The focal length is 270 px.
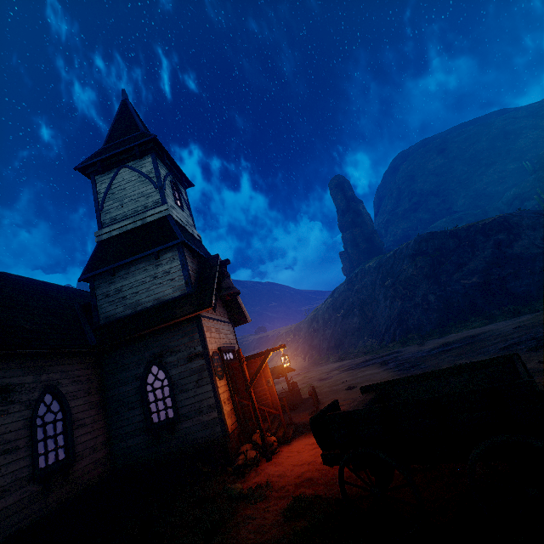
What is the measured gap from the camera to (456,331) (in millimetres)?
23734

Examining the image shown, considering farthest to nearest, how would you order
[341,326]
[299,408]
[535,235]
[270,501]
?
[341,326] > [535,235] > [299,408] > [270,501]

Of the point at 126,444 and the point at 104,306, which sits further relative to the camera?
the point at 104,306

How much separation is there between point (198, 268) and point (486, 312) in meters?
26.9

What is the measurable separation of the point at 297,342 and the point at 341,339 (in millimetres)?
12294

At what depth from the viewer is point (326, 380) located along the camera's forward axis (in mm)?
20953

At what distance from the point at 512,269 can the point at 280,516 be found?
31.2 meters

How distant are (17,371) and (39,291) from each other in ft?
21.9

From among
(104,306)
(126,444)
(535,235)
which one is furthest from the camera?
(535,235)

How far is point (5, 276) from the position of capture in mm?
12148

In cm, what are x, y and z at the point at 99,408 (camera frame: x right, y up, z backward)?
(-584, -460, -918)

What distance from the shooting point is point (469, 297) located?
2756 centimetres

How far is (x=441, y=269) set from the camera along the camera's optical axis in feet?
106

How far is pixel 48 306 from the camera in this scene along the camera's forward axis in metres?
11.0

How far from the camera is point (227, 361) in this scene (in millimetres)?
10734

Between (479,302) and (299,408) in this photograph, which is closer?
(299,408)

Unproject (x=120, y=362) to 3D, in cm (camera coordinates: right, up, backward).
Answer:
(-544, -325, -976)

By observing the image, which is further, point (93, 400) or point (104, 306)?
point (104, 306)

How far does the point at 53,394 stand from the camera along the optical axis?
7902 mm

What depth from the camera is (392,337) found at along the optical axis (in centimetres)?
3173

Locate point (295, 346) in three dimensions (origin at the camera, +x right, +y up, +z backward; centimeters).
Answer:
(455, -1448, -5297)

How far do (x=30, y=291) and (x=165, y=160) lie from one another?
8305 millimetres

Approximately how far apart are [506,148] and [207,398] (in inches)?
4223
